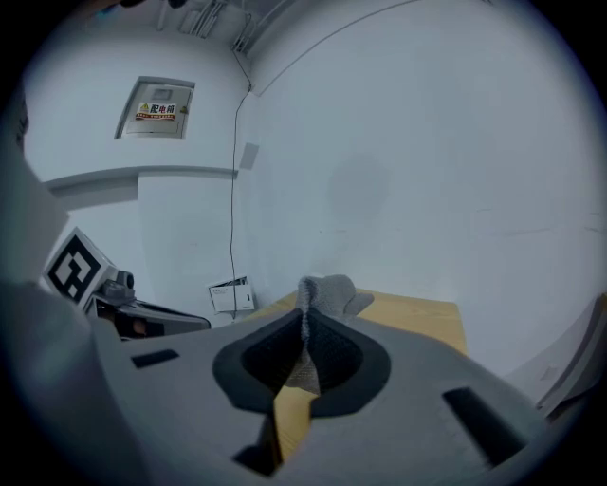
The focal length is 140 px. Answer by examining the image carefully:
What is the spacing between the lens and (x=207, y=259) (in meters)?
0.851

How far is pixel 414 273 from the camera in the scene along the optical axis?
1.343 feet

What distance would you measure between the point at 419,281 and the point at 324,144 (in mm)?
659

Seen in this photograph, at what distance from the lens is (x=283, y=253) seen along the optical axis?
873 mm

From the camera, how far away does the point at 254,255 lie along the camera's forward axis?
1043mm

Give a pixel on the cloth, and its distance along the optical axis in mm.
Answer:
(326, 292), 120 mm

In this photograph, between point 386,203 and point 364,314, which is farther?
point 386,203

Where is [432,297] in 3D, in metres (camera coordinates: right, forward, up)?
(0.436, 0.371, -0.199)

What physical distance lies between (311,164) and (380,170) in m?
0.321

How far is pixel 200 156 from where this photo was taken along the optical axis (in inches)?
29.25

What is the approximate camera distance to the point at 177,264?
0.716 meters

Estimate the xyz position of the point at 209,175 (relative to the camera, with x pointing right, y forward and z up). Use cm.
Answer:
(-65.6, 83.5, 44.3)

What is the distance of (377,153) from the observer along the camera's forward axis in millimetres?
429

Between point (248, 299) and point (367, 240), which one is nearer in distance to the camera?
point (367, 240)

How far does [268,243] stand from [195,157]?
30.19 inches

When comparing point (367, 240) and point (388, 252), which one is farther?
point (367, 240)

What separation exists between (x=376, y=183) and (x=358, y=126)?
243mm

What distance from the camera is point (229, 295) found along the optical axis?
0.880 m
